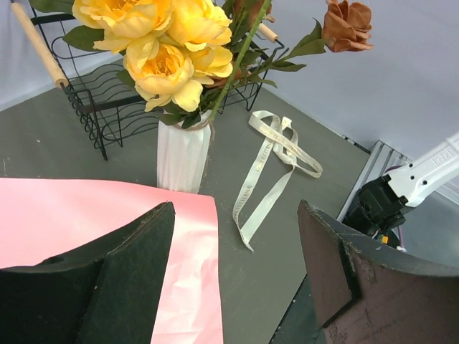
> How far past the fingertips, in the pointing direction, is the vase?
[A] 4.7 cm
[B] 9.9 cm
[C] 20.6 cm
[D] 43.1 cm
C
> how much to nudge the hand left or right for the vase
[A] left by 7.6 cm
[B] right by 7.6 cm
A
